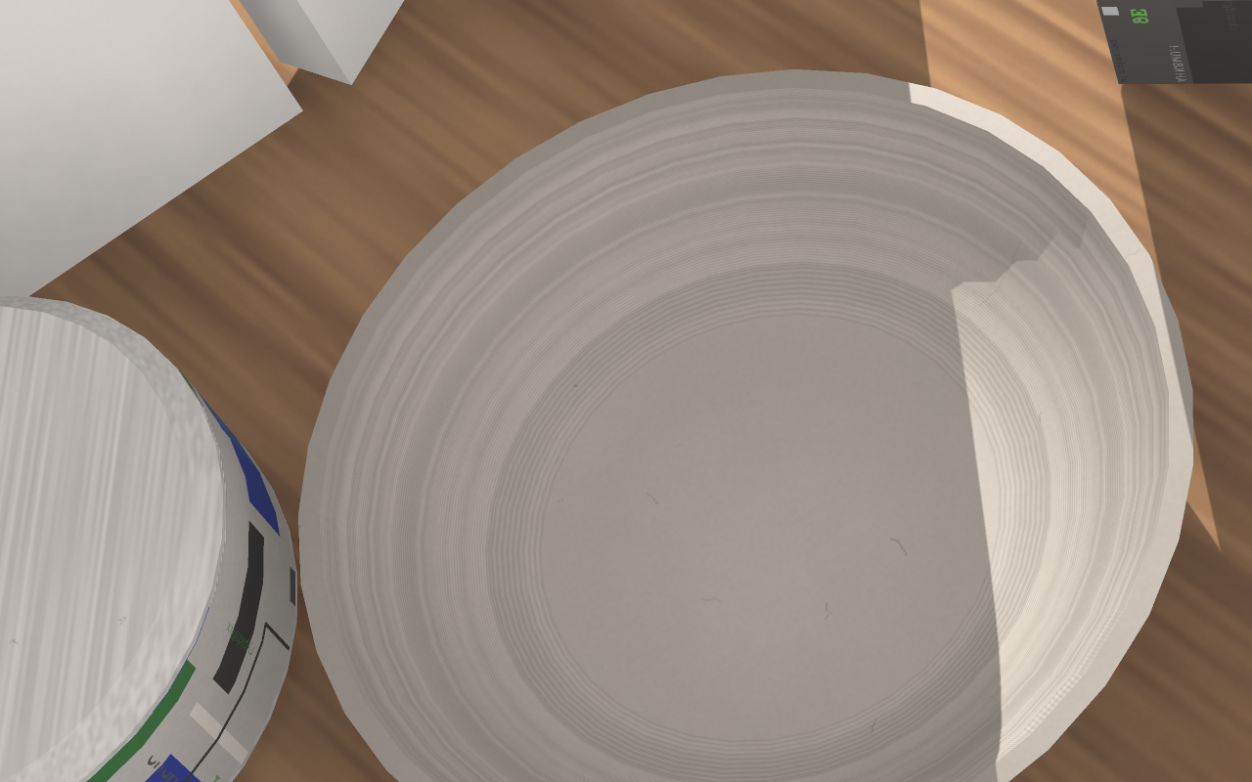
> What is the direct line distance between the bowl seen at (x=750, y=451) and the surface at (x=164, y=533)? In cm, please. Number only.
8
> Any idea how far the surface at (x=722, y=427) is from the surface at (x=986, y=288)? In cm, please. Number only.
4
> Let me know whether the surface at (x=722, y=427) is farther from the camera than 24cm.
yes
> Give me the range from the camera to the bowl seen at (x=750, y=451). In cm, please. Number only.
43
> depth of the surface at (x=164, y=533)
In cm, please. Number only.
41
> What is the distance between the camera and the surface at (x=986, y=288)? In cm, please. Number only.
42
